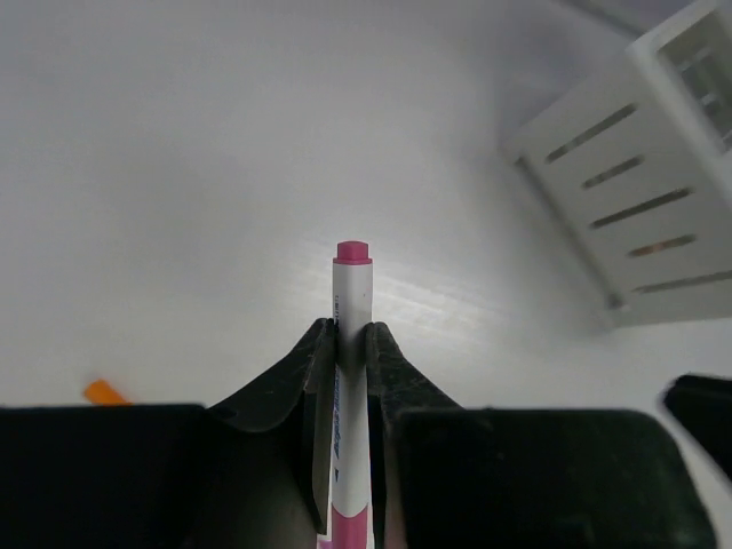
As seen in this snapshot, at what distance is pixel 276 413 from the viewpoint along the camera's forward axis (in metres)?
0.074

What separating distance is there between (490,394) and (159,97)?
0.310 metres

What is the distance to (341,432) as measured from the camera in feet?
0.468

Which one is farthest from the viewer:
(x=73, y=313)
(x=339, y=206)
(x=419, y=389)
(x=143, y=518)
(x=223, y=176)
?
(x=339, y=206)

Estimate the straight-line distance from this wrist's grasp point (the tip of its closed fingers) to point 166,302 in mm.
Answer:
171

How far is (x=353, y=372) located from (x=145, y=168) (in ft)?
0.733

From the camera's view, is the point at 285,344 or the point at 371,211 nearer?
the point at 285,344

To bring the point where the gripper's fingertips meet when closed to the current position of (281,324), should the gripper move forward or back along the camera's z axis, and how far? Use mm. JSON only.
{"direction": "forward", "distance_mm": 143}

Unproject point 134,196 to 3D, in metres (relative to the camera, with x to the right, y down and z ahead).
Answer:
(-0.147, -0.053, 0.279)

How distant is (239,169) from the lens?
30.3cm

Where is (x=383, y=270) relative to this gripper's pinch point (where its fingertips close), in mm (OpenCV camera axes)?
(16, -24, 172)

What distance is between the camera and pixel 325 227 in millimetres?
314

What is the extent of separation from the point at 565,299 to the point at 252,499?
0.361 meters

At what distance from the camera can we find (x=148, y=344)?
0.870 ft

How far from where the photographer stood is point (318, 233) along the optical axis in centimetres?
31.2

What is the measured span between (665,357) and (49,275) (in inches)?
18.60

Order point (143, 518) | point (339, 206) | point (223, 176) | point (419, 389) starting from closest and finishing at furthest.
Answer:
point (143, 518) → point (419, 389) → point (223, 176) → point (339, 206)

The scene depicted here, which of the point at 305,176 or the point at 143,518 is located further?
the point at 305,176

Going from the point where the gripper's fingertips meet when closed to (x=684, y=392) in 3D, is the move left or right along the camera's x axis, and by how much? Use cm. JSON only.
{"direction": "right", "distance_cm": 15.2}

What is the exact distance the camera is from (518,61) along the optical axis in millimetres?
402

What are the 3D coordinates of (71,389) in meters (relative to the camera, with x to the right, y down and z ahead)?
(-0.167, 0.061, 0.249)

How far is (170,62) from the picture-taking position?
30.2 centimetres

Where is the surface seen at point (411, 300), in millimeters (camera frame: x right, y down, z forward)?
(30, 14, 324)

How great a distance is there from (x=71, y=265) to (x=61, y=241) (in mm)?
16

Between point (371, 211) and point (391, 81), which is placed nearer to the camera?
point (371, 211)

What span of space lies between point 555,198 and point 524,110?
0.091 meters

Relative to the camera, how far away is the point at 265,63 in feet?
1.063
